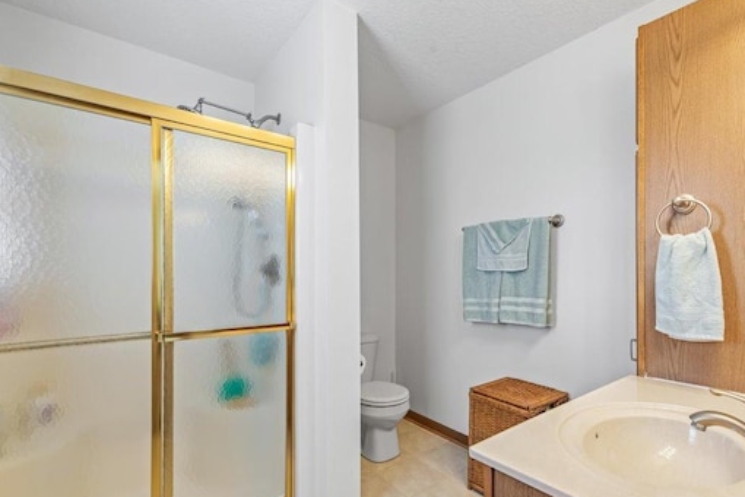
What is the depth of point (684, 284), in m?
1.276
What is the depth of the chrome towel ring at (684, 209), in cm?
135.1
